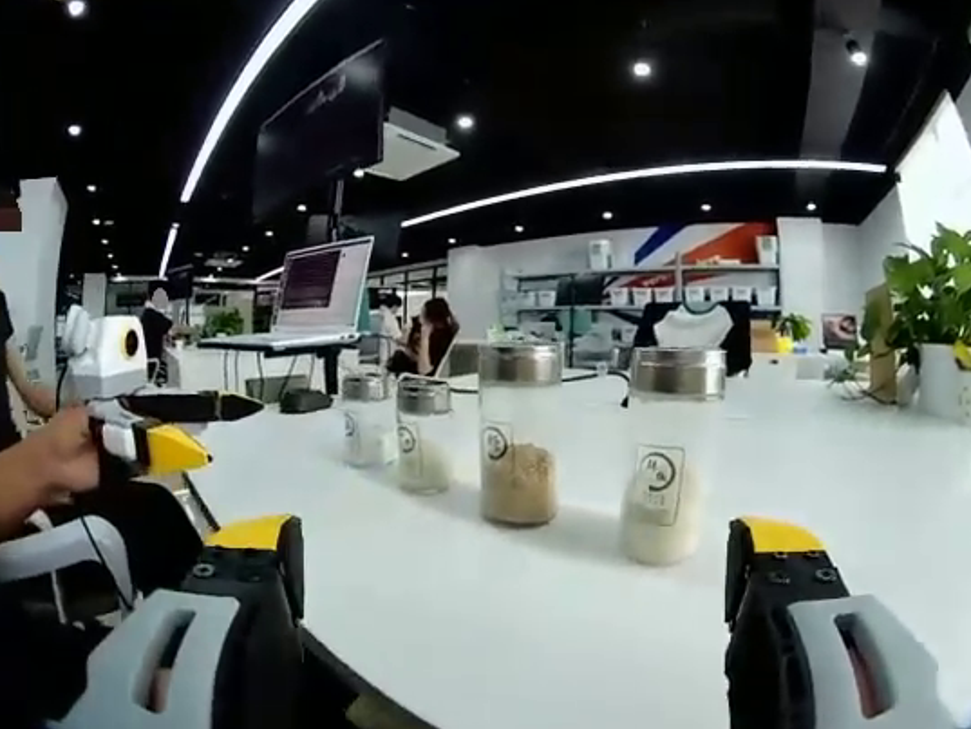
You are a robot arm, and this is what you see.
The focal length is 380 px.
If this photo were rotated 90 degrees clockwise, would the seasoning bottle at 521,375 be above or below the laptop?
1) above
2) below
2
If the camera were pointing due south, would the laptop be east or west of the seasoning bottle at 521,375?
1) east
2) west
1
If a robot misplaced the short metal-lidded jar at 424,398 onto the metal cap at 677,371's location, which direction in the image fixes it, right or left?
1) right
2) left
2
Applying a synthetic depth-of-field filter focused right near the lens, which would lose less detail, the metal cap at 677,371 or the short metal-lidded jar?
1) the metal cap
2) the short metal-lidded jar
1
Pulled directly away from the camera, would the seasoning bottle at 521,375 lead the way ahead of the laptop?
1) yes
2) no
2
A mislabeled point sits on the metal cap at 677,371 although it was supposed to mark the short metal-lidded jar. Is the mistake an offset to the right or left?
1) right
2) left
1
